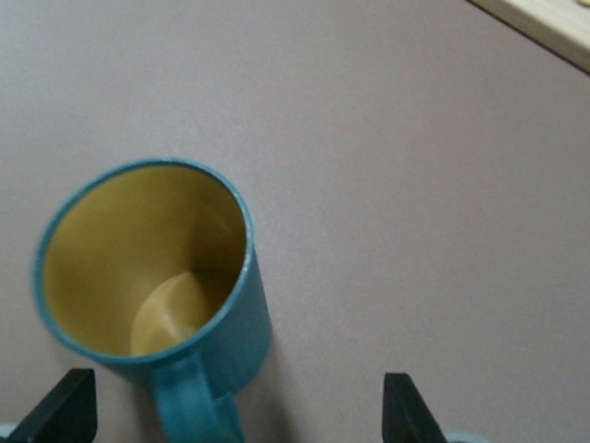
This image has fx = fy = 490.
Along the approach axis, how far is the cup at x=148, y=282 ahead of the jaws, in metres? About 0.098m.
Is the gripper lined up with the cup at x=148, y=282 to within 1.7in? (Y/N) N
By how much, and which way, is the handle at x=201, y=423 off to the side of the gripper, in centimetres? About 1.2cm left.
